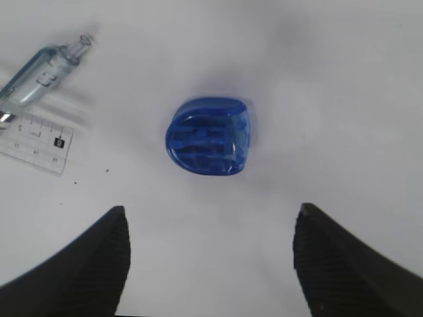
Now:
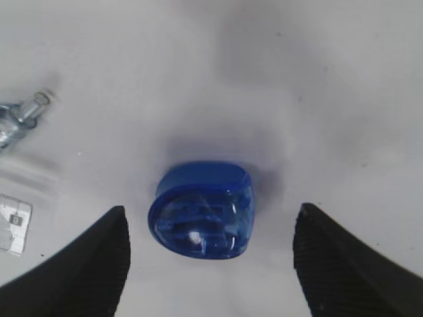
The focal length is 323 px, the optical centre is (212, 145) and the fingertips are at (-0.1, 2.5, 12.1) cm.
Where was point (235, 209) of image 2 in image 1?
[234, 131]
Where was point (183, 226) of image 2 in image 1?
[193, 146]
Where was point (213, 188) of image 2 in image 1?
[217, 112]
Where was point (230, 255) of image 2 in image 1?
[230, 172]
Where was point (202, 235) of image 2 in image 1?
[208, 154]
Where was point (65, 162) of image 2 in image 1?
[99, 98]
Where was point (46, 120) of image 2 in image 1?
[86, 61]
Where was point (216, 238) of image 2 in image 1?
[219, 156]
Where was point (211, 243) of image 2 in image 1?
[215, 161]
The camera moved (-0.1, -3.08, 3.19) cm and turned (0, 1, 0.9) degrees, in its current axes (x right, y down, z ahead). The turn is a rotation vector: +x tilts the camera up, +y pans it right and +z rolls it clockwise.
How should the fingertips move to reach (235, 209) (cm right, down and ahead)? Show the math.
Match in image 1: (234, 131)
Lens distortion: small
With the camera's turn undone = (234, 131) rotated by (0, -1, -0.9) degrees = (228, 131)
Disparity in y = 131 - 209 = -78 px
Pixels from centre = 131 - 145 = -14 px
Depth = (focal length * move down - pixels from centre * move ahead) / disparity = (323 * (-3.08) - (-14) * 3.19) / (-78) = (-994.84 - (-44.66)) / (-78) = -950.18 / (-78) = 12.2 cm
Right of the camera = (x - centre x) * depth / focal length = (235 - 212) * 12.2 / 323 = 0.9 cm
Down from the camera = (y - centre y) * depth / focal length = (209 - 145) * 12.2 / 323 = 2.4 cm
Offset = (right, down, depth) - fingertips = (0.9, 2.4, 12.2) - (-0.1, 2.5, 12.1) = (1.0, -0.1, 0.1) cm
Would closing now pinch that exact spot? yes
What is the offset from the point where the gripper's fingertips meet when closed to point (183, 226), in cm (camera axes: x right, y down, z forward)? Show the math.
Match in image 1: (193, 146)
Lens distortion: small
With the camera's turn undone = (193, 146) rotated by (0, -1, -0.9) degrees = (187, 146)
Disparity in y = 146 - 226 = -80 px
Pixels from centre = 146 - 145 = 1 px
Depth = (focal length * move down - pixels from centre * move ahead) / disparity = (323 * (-3.08) - 1 * 3.19) / (-80) = (-994.84 - 3.19) / (-80) = -998.03 / (-80) = 12.5 cm
Right of the camera = (x - centre x) * depth / focal length = (183 - 212) * 12.5 / 323 = -1.1 cm
Down from the camera = (y - centre y) * depth / focal length = (226 - 145) * 12.5 / 323 = 3.1 cm
Offset = (right, down, depth) - fingertips = (-1.1, 3.1, 12.5) - (-0.1, 2.5, 12.1) = (-1.0, 0.6, 0.4) cm
Would closing now pinch that exact spot? yes
